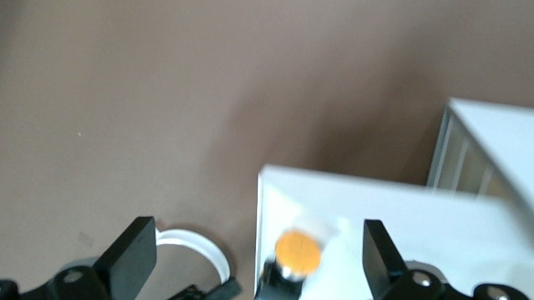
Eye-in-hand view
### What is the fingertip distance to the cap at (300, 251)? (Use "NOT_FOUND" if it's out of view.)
Right now, the cap at (300, 251) is 14.4cm from the gripper tips.

